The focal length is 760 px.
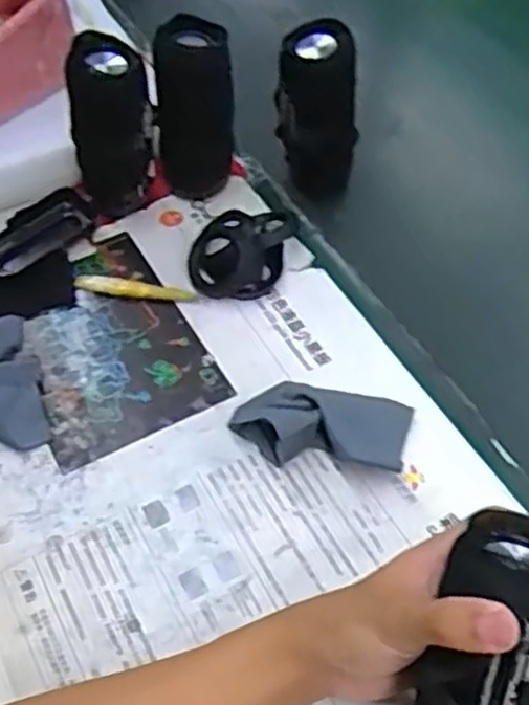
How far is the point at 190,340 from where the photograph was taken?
2.067 ft

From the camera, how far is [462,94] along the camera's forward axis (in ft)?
4.691

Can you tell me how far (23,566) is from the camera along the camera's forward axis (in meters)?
0.512

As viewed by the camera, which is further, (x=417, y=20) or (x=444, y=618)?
(x=417, y=20)

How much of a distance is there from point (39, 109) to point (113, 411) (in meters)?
0.385

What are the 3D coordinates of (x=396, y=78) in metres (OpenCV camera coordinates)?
(0.245, -0.507, 1.451)

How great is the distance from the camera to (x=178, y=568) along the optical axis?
0.511 m

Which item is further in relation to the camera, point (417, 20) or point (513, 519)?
point (417, 20)

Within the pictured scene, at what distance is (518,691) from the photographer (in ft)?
1.209

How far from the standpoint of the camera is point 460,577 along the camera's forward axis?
0.386 m

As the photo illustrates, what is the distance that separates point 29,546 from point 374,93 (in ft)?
3.848

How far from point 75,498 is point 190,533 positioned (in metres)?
0.088

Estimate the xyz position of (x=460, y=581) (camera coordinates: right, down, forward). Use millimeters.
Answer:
(100, 117, 384)

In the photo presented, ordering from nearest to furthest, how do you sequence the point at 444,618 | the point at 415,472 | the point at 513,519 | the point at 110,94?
the point at 444,618
the point at 513,519
the point at 415,472
the point at 110,94

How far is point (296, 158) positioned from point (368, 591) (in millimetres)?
454

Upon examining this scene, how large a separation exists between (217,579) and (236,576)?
0.013 meters

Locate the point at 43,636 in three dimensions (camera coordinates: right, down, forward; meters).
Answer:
(-0.144, 0.185, 0.487)

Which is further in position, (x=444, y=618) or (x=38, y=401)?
(x=38, y=401)

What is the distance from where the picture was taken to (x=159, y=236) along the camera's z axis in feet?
2.393

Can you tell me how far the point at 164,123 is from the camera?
2.307 feet

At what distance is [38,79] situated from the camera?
781 millimetres

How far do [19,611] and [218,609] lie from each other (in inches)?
5.20

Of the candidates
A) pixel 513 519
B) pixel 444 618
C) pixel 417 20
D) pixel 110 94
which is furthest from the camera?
pixel 417 20
